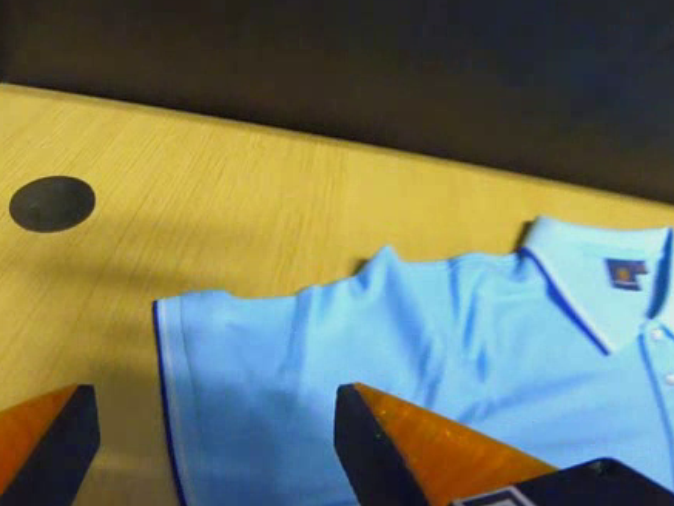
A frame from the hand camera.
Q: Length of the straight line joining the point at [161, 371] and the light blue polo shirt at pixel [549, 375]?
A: Around 7.8 inches.
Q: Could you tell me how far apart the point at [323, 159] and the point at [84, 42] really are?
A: Around 6.9 inches.
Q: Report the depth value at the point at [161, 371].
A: Around 8.0 inches.
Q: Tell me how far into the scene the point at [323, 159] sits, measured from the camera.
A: Around 12.3 inches.
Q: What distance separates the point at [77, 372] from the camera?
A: Around 7.3 inches.
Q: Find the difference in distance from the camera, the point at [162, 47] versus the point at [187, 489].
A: Around 3.4 inches.
